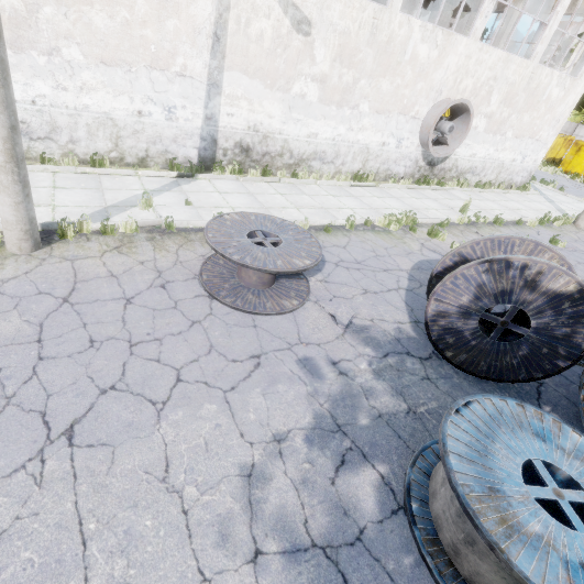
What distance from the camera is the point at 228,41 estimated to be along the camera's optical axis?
29.5 feet

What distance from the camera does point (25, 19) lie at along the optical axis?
689 cm

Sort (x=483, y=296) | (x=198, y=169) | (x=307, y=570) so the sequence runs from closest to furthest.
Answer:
(x=307, y=570)
(x=483, y=296)
(x=198, y=169)

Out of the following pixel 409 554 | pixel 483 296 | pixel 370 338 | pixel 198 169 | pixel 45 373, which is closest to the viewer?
pixel 409 554

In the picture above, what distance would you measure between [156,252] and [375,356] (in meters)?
4.33

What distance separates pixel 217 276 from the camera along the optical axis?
6.25 m

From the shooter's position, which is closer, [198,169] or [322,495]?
[322,495]

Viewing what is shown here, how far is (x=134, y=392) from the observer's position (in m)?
4.05

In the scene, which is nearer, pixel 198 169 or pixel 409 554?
pixel 409 554

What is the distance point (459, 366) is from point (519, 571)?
337cm

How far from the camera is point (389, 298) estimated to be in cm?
719

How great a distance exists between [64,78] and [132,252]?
17.1ft

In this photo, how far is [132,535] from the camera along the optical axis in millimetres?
2993

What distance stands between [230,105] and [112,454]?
969 centimetres

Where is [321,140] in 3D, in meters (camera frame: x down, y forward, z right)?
(-5.37, 12.23, 1.02)

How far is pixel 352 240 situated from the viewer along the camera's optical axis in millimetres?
9119

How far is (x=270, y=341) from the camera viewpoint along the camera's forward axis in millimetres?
5318

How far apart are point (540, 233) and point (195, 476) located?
14685 mm

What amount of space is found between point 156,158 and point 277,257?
6607 mm

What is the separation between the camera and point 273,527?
3.34m

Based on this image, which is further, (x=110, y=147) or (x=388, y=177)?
(x=388, y=177)

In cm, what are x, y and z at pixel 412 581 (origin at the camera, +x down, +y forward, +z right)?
(254, 332, 105)

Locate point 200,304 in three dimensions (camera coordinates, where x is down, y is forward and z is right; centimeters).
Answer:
(18, 561, -149)
